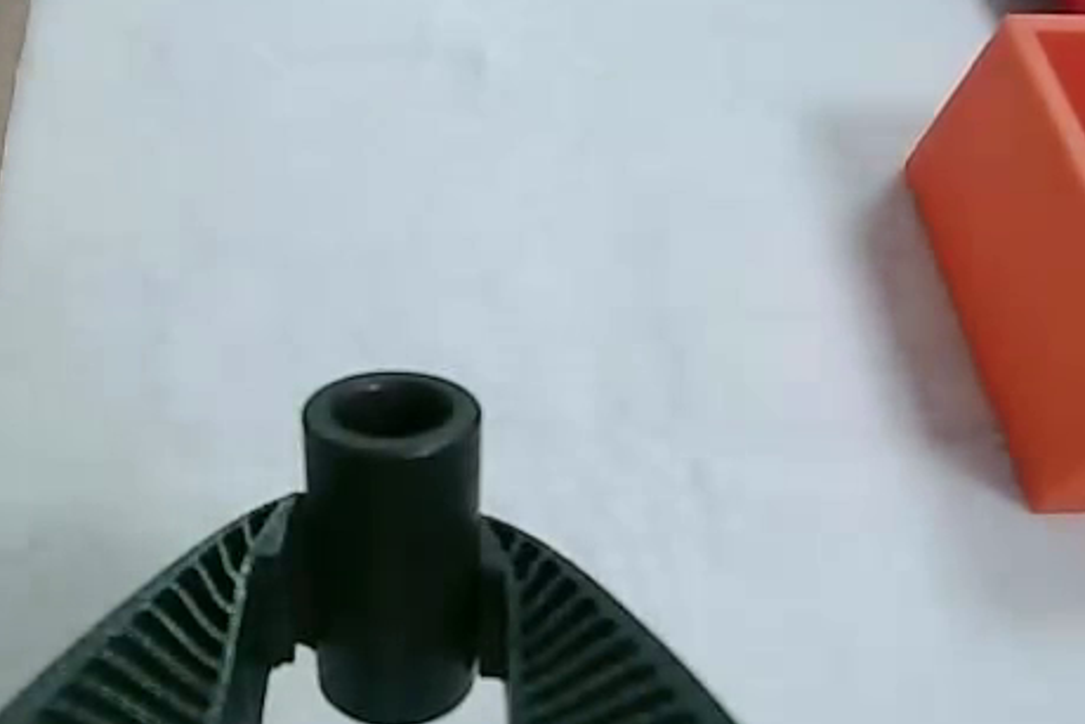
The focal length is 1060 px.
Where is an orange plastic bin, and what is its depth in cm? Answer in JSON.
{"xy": [1041, 265], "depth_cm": 23.4}
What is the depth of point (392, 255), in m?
0.26
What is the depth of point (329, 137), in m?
0.28
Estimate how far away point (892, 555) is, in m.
0.23
